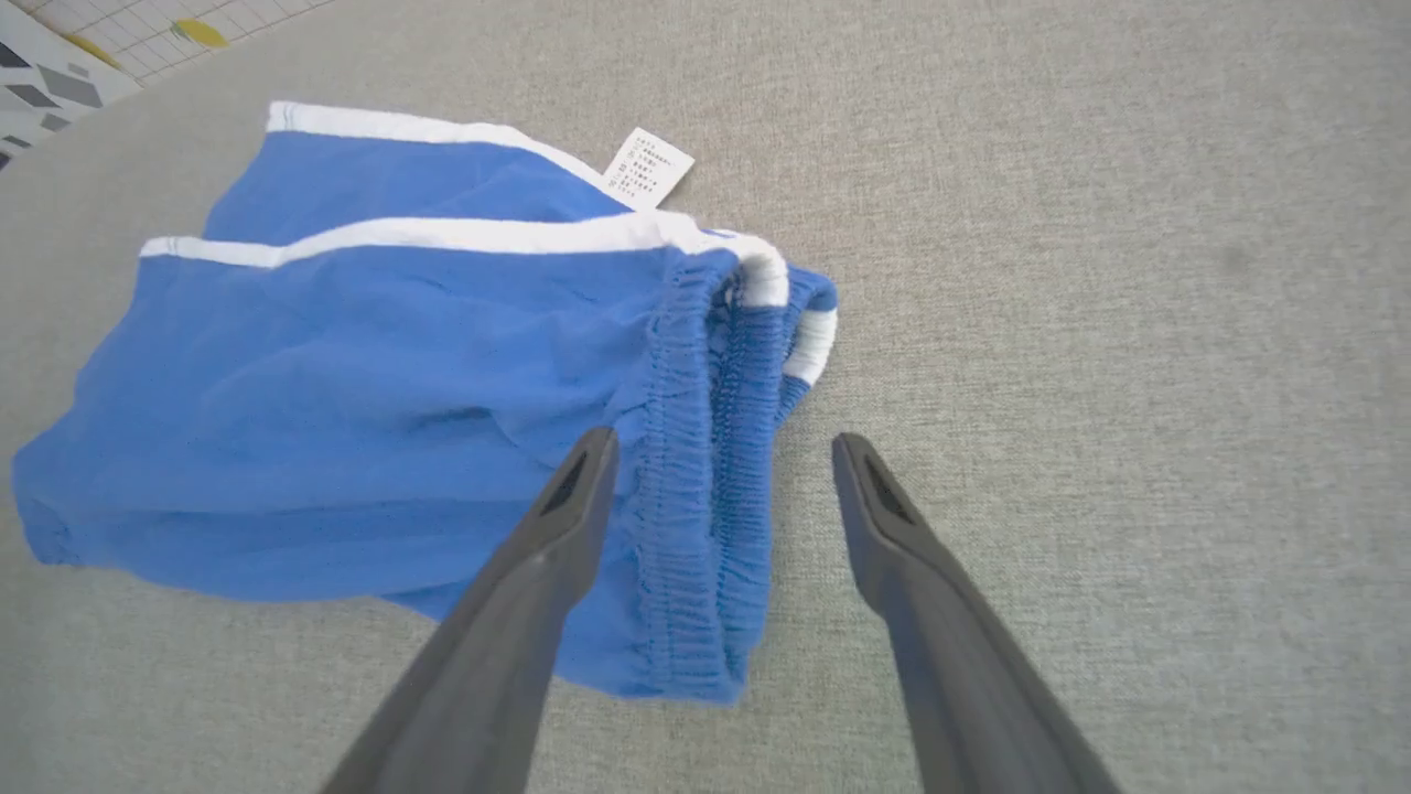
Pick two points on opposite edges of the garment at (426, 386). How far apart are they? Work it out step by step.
Real size ~ 17.5 cm
Endpoints: (378, 595), (487, 125)
Size in the image = sqrt((487 - 378)**2 + (595 - 125)**2) = 482 px
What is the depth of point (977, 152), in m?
0.170
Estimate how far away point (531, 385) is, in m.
0.150
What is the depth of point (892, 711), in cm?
13.6
